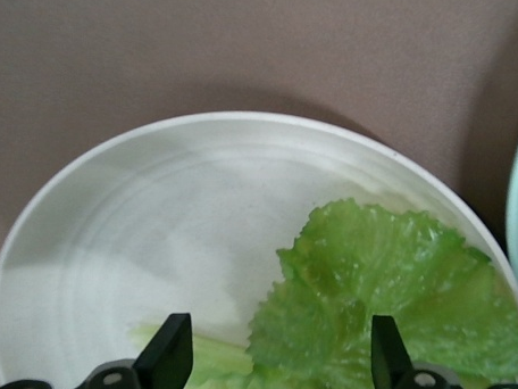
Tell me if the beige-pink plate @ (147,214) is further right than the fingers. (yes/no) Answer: no
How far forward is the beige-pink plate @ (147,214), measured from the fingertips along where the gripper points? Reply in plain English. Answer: Around 0.8 inches to go.
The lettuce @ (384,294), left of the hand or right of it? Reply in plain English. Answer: From what I can see, right.
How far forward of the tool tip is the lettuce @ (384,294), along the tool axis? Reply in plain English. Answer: 0.3 inches along the approach axis.
